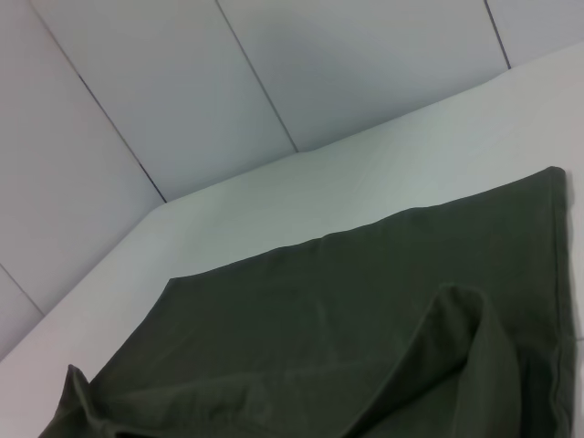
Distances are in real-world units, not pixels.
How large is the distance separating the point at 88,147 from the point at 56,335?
1.422 ft

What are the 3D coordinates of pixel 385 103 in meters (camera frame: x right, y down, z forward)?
(0.149, -0.198, 0.934)

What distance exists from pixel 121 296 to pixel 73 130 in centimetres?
43.5

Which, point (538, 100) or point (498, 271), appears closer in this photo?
point (498, 271)

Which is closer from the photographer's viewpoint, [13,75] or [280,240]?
[280,240]

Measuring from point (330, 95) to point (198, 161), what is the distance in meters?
0.347

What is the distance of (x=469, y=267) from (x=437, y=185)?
0.187 metres

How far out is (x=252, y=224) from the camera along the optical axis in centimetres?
84.1

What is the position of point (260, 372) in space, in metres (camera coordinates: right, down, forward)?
(-0.033, 0.135, 0.494)

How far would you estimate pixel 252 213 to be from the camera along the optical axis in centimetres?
88.8

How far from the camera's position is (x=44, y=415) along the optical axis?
2.121 feet

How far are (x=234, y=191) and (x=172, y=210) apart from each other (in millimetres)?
181

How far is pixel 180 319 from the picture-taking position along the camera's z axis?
2.223 feet

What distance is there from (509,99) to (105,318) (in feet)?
2.126

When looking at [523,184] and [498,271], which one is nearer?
[498,271]

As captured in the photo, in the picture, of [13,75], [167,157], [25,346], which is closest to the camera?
[25,346]

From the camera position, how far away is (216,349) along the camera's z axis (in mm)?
568

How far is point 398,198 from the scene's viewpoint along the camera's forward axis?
2.173 feet

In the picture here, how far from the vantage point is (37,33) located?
1100 mm

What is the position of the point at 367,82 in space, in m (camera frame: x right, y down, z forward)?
(0.117, -0.231, 0.926)

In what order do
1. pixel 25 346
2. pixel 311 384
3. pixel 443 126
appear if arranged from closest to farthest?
pixel 311 384, pixel 443 126, pixel 25 346

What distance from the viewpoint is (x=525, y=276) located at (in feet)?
1.396

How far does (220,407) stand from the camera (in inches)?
18.86
